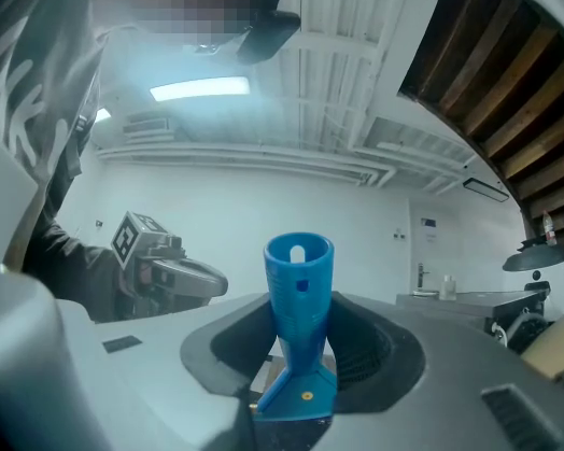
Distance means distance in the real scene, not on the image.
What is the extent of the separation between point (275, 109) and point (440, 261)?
3.137m

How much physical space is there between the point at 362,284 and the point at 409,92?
2161 mm

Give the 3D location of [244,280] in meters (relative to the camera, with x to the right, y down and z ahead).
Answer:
(-0.469, 0.686, 1.992)

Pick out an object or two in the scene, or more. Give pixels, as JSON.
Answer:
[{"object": "blue handle", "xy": [299, 295]}]

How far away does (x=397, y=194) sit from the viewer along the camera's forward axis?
6.814ft

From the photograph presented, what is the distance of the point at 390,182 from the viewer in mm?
2141

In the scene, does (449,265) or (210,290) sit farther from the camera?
(449,265)

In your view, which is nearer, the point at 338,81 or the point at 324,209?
the point at 338,81

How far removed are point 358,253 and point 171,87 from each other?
2.847 meters

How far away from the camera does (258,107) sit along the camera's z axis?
1674 millimetres

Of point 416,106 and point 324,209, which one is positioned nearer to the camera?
point 416,106

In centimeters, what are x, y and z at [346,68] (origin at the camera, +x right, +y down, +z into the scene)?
(53.9, -142.1, 101.0)

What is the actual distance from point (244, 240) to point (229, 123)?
1.629 meters

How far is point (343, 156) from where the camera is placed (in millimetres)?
1783

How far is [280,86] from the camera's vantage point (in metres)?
1.360

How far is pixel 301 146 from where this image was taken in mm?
2204

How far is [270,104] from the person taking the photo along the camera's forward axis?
1620mm

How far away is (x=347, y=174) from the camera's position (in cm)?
210.5
